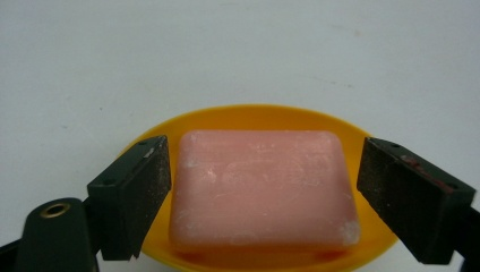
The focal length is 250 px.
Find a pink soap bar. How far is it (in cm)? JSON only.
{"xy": [257, 215], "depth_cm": 8.1}
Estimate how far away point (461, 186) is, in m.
0.062
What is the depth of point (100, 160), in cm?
16.3
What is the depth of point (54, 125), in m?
0.175
